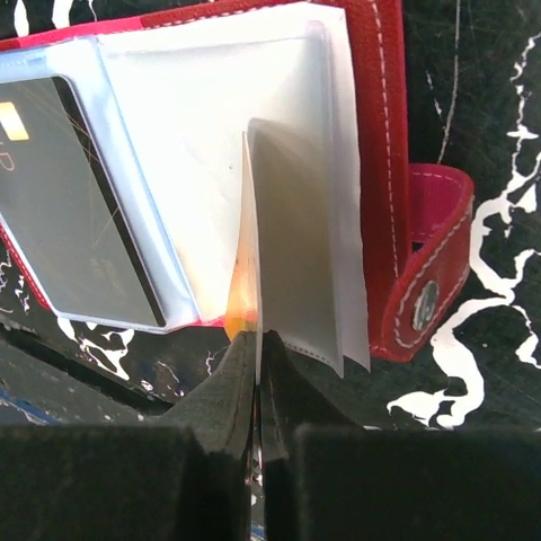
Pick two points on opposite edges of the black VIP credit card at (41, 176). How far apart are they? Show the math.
Physical size ~ 8.4 cm
Edges: (0, 84), (104, 319)
Apparent size = sqrt((104 - 0)**2 + (319 - 84)**2) = 257 px
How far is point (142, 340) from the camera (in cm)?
20.9
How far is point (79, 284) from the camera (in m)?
0.173
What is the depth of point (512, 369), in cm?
14.2
